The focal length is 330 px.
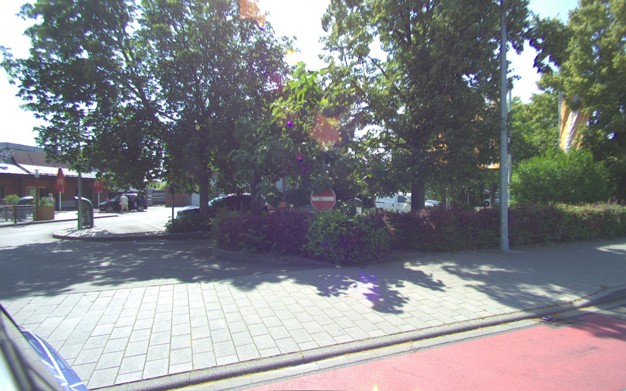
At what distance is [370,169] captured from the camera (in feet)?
28.2

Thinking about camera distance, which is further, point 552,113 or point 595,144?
point 552,113

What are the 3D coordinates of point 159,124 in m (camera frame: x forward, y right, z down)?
(13.56, -6.17, -2.82)

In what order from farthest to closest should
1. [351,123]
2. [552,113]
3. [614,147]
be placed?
[552,113]
[614,147]
[351,123]

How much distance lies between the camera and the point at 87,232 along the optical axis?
526 inches

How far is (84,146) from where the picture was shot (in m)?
13.3

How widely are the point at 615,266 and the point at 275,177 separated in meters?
10.2

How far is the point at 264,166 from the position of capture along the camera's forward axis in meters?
8.02

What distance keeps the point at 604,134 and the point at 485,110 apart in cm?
790

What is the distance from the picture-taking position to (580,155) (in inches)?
489

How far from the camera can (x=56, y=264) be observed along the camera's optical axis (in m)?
7.25

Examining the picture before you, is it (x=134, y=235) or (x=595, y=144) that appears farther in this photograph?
(x=595, y=144)

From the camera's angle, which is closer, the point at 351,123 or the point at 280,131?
the point at 280,131

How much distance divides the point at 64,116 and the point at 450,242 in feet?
48.6

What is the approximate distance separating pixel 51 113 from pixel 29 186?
2353 cm

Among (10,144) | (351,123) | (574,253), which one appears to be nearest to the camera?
(574,253)

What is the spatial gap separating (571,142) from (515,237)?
374 inches

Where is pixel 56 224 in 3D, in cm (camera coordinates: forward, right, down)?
(1870, -1445, 166)

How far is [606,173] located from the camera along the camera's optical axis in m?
12.2

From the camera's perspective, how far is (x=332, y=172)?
7.96m

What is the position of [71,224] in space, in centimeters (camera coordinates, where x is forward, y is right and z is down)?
(1838, -1337, 165)

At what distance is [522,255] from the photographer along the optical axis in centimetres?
725

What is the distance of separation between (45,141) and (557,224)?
16.8 meters
